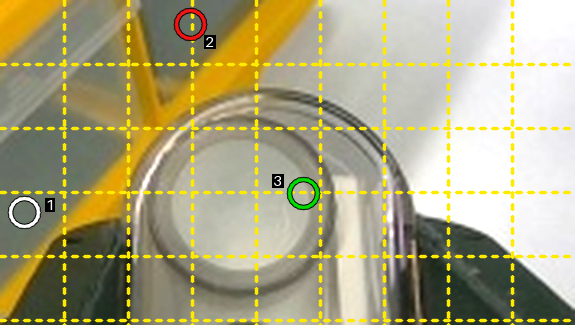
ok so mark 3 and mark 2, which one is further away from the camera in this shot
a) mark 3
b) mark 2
b) mark 2

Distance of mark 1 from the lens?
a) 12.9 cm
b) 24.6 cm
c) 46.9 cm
b) 24.6 cm

